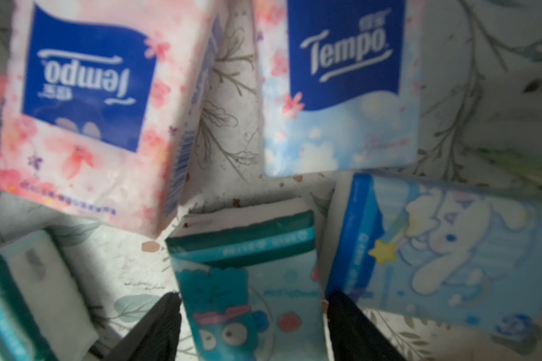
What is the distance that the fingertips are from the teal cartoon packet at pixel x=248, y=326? Approximately 1.6 centimetres.
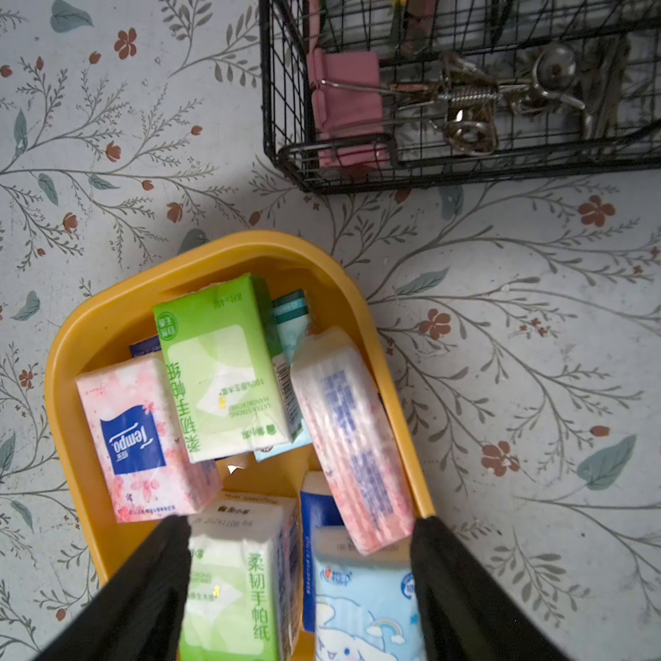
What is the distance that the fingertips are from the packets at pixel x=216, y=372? Approximately 9.1 centimetres.
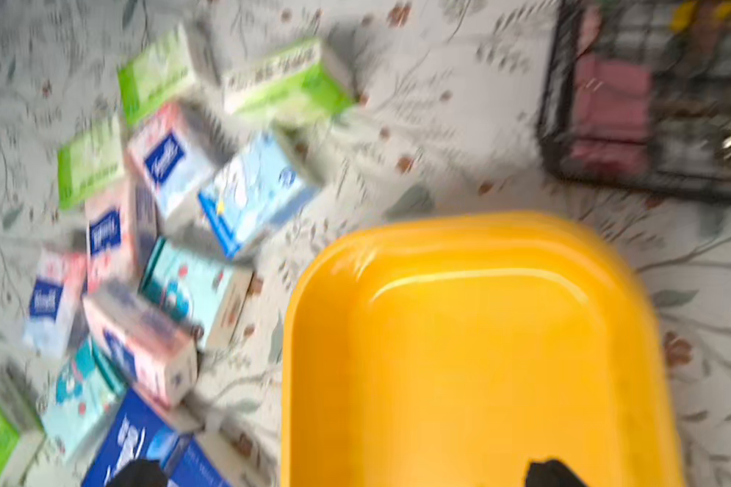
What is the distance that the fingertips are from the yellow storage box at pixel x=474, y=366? Approximately 19.3 centimetres.
